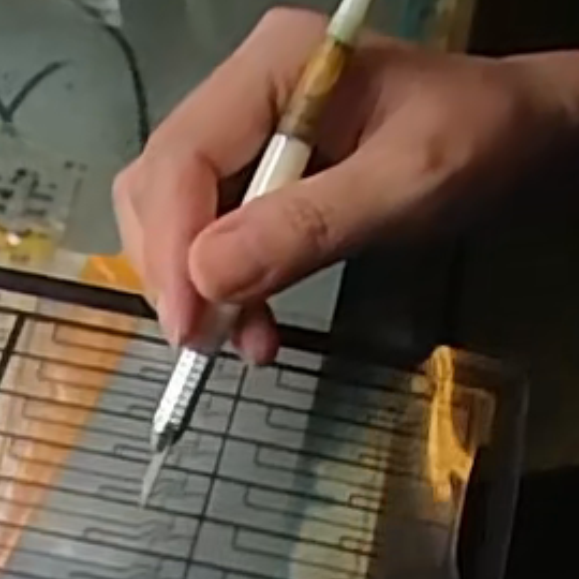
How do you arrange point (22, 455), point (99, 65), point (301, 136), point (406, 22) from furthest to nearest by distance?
1. point (99, 65)
2. point (406, 22)
3. point (22, 455)
4. point (301, 136)

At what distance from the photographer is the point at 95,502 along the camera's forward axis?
30.4cm

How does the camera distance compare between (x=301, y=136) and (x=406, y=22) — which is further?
(x=406, y=22)

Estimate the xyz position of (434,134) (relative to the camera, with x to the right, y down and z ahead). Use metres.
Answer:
(0.034, -0.037, 0.286)

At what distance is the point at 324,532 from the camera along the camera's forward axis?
300 mm

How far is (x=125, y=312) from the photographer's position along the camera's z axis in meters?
0.332

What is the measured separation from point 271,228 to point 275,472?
72 millimetres

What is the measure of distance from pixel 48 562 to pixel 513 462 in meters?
0.119

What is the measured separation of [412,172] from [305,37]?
0.043 meters

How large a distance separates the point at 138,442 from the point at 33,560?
0.038 m

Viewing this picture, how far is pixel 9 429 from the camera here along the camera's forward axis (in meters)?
0.315

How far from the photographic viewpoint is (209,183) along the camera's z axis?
28.2 centimetres

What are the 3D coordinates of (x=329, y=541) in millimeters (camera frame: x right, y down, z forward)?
(10, 62, 299)

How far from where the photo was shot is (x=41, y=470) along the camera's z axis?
30.9 centimetres

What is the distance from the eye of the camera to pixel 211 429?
31.3 cm

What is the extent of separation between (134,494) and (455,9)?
19.3cm

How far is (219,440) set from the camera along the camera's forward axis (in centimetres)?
31.1

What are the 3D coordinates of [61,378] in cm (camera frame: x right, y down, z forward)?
(-5.9, 2.3, 32.3)

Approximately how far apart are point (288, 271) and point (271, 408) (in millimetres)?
58

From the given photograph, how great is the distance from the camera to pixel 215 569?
0.294 metres

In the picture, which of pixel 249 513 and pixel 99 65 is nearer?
pixel 249 513

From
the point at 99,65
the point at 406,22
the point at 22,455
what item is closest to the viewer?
the point at 22,455
